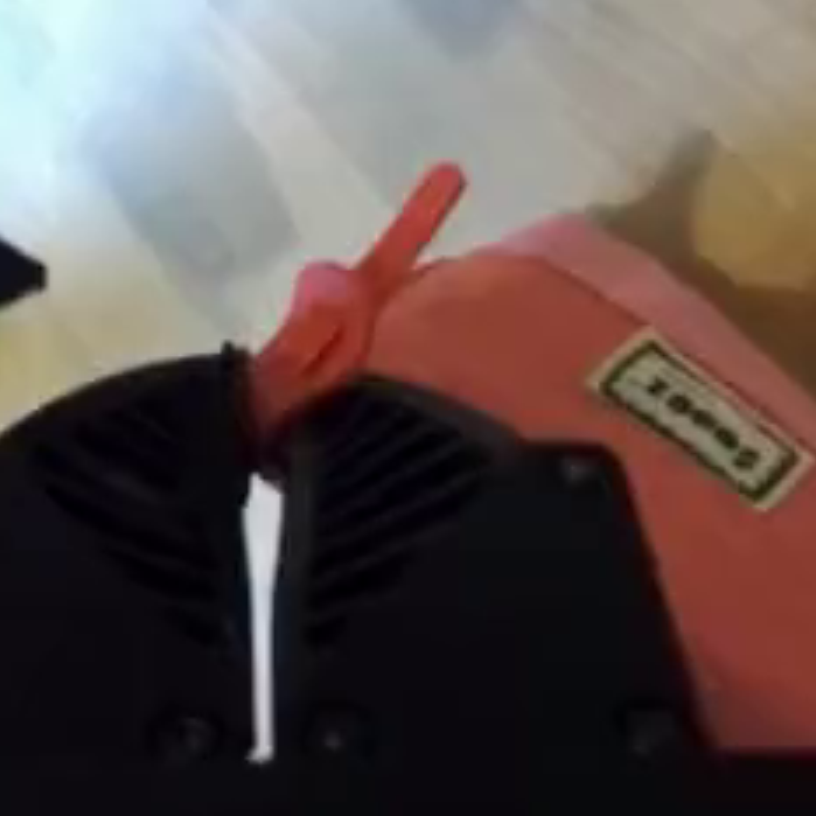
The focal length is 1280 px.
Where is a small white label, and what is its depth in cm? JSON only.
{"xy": [688, 415], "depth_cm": 23.0}
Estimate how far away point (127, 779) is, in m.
0.104
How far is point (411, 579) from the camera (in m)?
0.129
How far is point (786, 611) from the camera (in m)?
0.222
